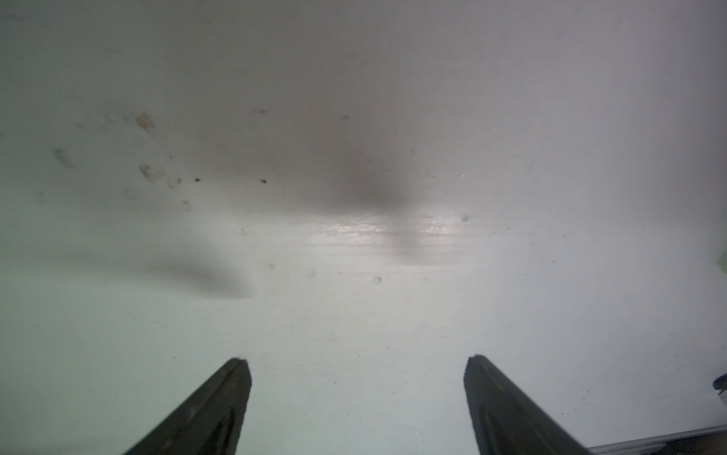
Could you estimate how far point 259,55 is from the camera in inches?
2.72

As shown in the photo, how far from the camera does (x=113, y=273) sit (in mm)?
96

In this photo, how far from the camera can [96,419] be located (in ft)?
0.458

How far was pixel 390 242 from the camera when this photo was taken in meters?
0.106

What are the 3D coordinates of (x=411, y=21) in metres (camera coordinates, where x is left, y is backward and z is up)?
(-0.014, -0.069, 0.052)

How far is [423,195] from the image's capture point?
9.6cm

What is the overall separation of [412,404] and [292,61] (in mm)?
200

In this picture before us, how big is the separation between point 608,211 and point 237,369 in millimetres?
161

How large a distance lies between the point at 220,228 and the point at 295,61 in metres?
0.059

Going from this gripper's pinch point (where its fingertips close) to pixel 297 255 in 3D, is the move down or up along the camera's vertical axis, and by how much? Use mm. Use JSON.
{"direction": "up", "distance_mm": 39}

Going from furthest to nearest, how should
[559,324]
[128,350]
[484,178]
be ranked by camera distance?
1. [559,324]
2. [128,350]
3. [484,178]

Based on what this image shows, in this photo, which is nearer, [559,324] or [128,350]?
[128,350]

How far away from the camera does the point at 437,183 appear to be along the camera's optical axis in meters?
0.095

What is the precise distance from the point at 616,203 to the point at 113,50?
0.599 feet

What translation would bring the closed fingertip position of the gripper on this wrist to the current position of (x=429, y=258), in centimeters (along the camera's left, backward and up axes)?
(-3.0, -1.7, 3.7)

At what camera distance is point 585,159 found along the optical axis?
97mm

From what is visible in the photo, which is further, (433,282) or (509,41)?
(433,282)

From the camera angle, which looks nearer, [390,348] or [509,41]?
[509,41]

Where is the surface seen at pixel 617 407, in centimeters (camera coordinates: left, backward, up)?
(-23.2, -23.0, -15.5)

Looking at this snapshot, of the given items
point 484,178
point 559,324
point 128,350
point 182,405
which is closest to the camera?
point 182,405

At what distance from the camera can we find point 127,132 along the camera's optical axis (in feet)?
0.243

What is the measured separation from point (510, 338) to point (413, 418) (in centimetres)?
9.4

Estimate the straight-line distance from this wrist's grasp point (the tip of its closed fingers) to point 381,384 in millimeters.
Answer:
78

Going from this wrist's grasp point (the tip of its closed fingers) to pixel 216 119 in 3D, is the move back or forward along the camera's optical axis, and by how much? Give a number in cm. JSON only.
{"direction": "back", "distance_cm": 2.0}

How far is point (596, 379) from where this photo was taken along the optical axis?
0.641 feet

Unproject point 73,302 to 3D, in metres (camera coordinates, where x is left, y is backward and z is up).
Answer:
(0.114, -0.100, -0.029)

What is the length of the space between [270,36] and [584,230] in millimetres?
143
